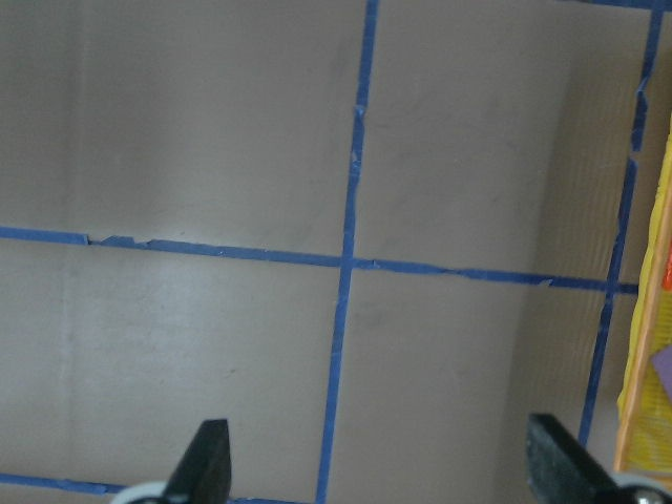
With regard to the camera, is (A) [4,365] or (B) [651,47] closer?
(B) [651,47]

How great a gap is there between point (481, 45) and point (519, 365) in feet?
0.927

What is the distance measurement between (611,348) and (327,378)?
0.260 meters

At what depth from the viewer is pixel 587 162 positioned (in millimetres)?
416

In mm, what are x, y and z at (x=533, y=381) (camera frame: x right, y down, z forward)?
(175, 122, 444)

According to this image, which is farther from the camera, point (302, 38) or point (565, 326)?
point (565, 326)

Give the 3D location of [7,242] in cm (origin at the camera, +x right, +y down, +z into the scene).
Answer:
(-29.6, -0.6, 42.8)

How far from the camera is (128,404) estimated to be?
44.9 cm

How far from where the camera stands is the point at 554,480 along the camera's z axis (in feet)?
0.416

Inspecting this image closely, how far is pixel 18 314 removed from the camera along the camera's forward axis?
1.434 feet

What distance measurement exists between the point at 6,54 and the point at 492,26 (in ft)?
1.338

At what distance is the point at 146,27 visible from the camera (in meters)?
0.403

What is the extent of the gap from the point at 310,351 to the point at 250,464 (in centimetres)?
12.6

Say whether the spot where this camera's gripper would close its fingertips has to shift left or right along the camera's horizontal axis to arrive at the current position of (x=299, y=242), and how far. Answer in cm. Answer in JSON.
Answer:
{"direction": "left", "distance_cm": 4.8}

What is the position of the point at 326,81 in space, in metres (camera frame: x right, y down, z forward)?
(-0.014, -0.141, 0.409)

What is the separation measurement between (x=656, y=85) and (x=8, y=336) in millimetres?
610

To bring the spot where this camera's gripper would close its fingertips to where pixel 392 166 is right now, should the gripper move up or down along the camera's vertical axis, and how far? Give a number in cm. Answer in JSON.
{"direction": "up", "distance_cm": 13.1}

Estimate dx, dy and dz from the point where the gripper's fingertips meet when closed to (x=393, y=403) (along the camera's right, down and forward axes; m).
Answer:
(0.036, 0.083, 0.289)

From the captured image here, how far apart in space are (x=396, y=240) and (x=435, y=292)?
0.058m

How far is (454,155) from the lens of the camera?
0.417 metres

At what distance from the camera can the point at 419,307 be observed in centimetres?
43.6

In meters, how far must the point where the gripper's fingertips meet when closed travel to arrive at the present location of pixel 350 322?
0.278

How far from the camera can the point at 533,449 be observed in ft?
0.461

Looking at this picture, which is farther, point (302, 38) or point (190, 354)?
point (190, 354)

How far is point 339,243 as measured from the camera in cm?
42.8
